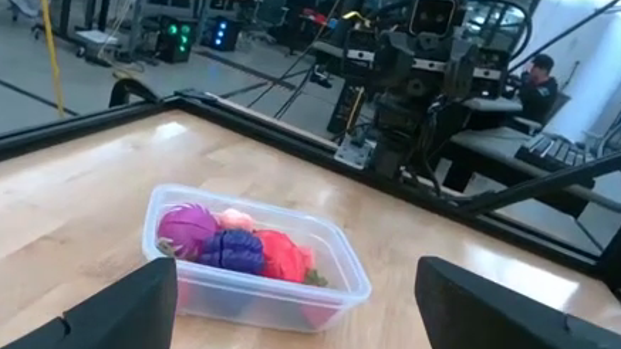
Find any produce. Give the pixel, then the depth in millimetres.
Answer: column 233, row 250, 335 mm
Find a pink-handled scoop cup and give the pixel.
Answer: not in frame
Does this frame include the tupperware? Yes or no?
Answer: yes
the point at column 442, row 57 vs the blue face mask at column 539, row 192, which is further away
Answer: not visible
